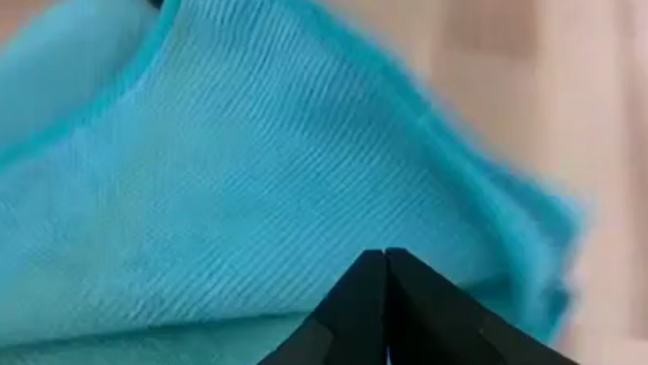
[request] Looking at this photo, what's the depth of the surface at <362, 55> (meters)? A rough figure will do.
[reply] Approx. 0.14 meters
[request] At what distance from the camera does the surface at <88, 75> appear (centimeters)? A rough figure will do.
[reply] Approx. 15 centimeters
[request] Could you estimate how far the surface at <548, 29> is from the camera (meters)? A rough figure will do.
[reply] Approx. 0.21 meters
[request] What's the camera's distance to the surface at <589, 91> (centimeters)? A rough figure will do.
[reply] Approx. 20 centimeters
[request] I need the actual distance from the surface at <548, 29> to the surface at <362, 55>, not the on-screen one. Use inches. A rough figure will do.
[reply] Approx. 4 inches
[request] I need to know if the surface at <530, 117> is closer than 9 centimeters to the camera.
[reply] No
